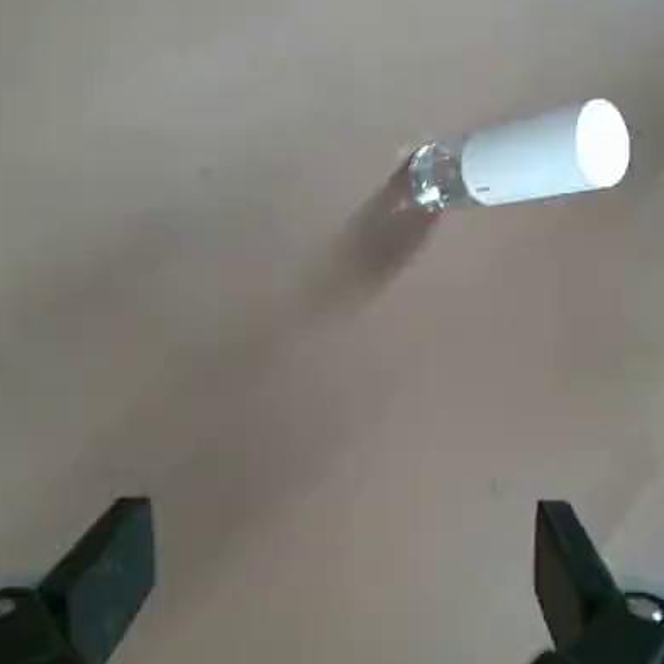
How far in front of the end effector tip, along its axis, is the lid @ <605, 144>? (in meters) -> 0.306 m
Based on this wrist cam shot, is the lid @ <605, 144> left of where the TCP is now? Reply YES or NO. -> NO
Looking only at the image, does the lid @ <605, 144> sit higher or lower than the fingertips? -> higher
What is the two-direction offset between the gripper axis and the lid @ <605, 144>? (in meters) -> right 0.152 m, up 0.116 m
